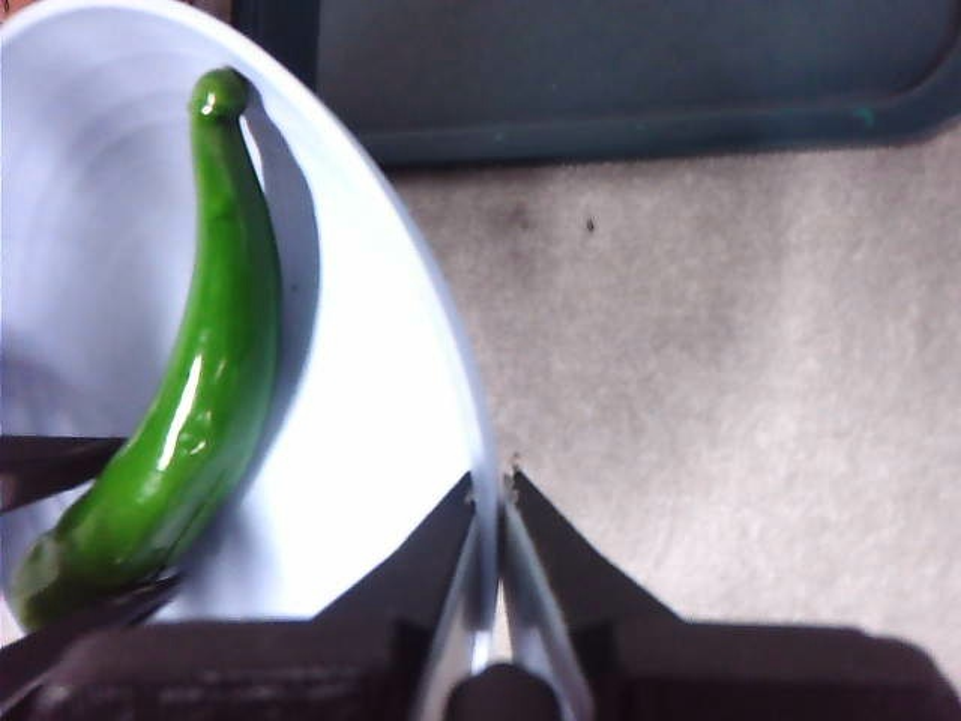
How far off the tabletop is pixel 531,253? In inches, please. Pixel 531,253 is 0.0 inches above the tabletop.
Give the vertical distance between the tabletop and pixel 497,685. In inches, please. Relative to the tabletop, the height of pixel 497,685 is 6.0 inches.
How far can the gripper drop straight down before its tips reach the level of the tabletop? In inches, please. The tool tip's height over the tabletop is 4.2 inches.
